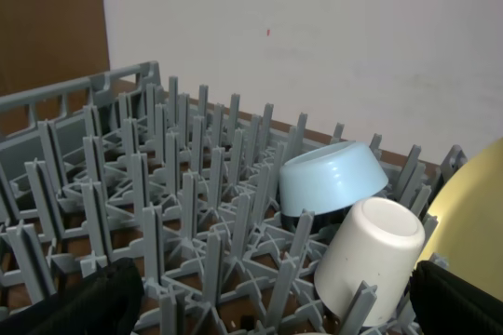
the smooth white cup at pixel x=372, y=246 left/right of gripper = right
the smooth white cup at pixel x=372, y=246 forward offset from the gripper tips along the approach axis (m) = 0.097
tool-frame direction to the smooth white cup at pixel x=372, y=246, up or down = down
